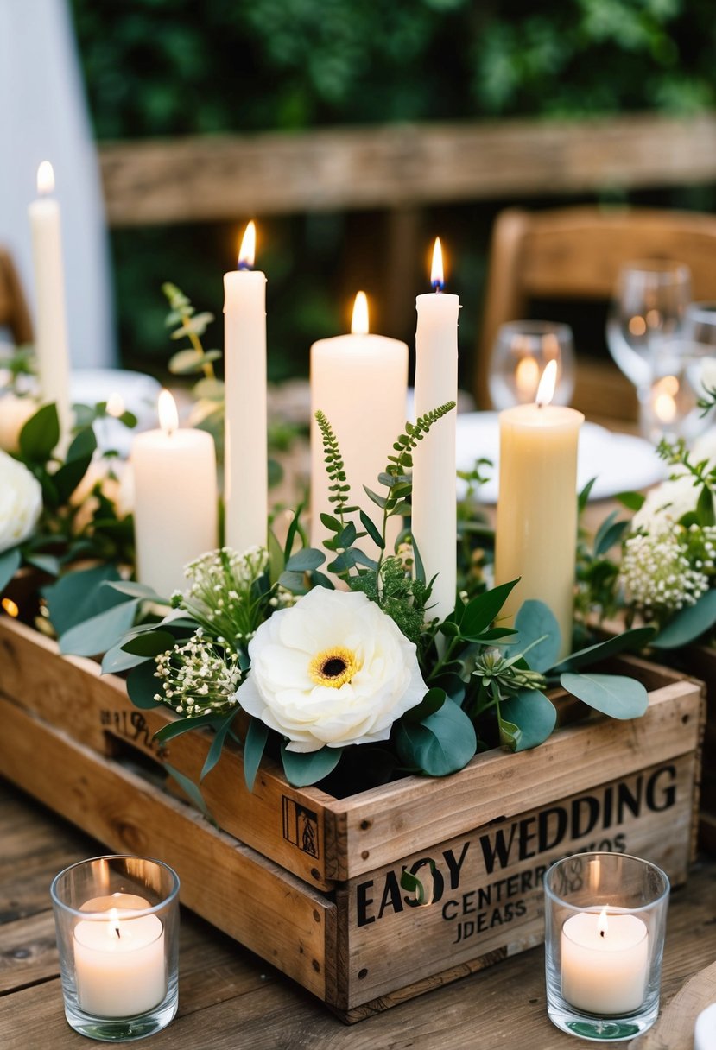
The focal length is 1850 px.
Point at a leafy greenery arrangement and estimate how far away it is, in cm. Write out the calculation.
Location: (341, 650)
Edges: (52, 616), (643, 688)
Size in pixels = sqrt((643 - 52)**2 + (688 - 616)**2) = 595 px
True size ~ 35.5 cm
Depth = focal length * true size / size in pixels = 1850 * 35.5 / 595 = 110.4 cm
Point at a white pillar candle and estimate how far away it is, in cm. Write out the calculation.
Location: (438, 441)
Edges: (438, 239), (441, 617)
Size in pixels = sqrt((441 - 438)**2 + (617 - 239)**2) = 378 px
True size ~ 22.3 cm
Depth = focal length * true size / size in pixels = 1850 * 22.3 / 378 = 109.1 cm
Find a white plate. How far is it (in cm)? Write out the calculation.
Location: (591, 458)
Edges: (457, 445), (665, 468)
Size in pixels = sqrt((665 - 457)**2 + (468 - 445)**2) = 209 px
True size ~ 19.1 cm
Depth = focal length * true size / size in pixels = 1850 * 19.1 / 209 = 169.1 cm
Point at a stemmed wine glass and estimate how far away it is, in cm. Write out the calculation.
Location: (647, 316)
Edges: (641, 402), (662, 259)
Size in pixels = sqrt((662 - 641)**2 + (402 - 259)**2) = 145 px
True size ~ 14.6 cm
Depth = focal length * true size / size in pixels = 1850 * 14.6 / 145 = 186.3 cm
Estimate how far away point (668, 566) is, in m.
1.20
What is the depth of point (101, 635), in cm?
119.2
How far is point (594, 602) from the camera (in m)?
1.28
